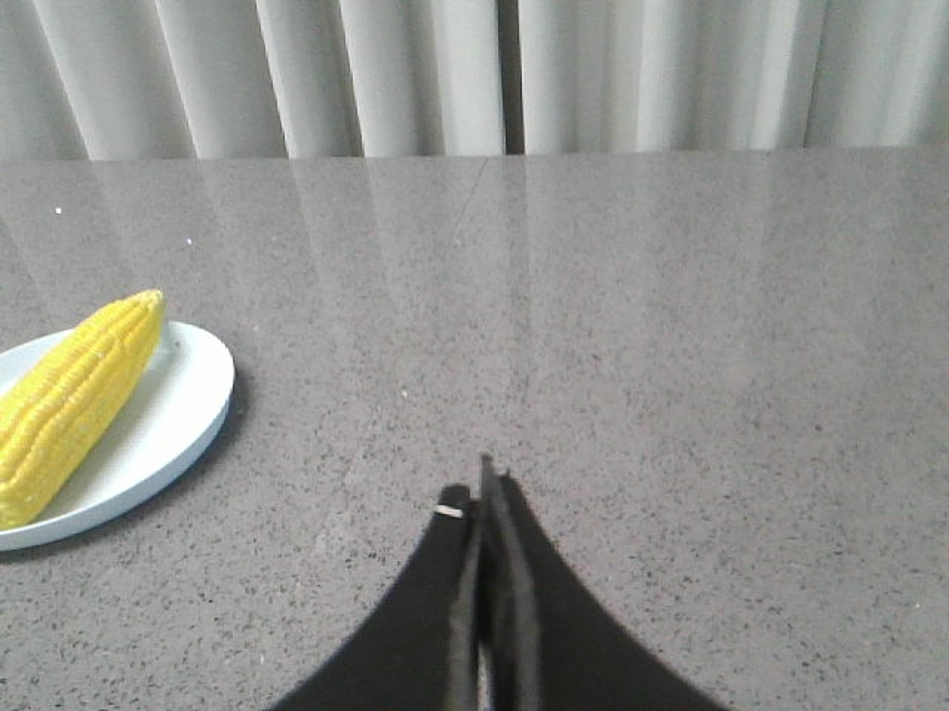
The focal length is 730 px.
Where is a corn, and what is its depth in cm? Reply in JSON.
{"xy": [57, 411], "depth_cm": 37.1}
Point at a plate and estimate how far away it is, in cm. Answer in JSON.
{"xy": [169, 421], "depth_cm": 41.7}
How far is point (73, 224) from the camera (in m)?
0.691
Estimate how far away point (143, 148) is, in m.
0.845
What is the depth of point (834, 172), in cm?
65.8
